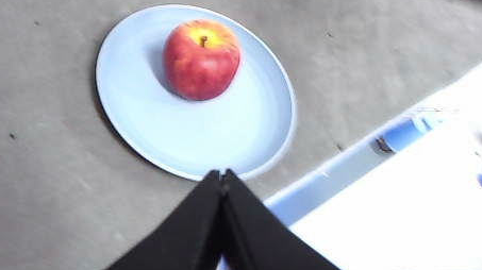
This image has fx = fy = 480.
Q1. The blue plate at <239, 130> is smaller than the apple in real life: false or true?
A1. false

Q2. Holding which one near the lens would let the robot see less of the scene, the apple or the blue plate at <239, 130>?
A2. the blue plate

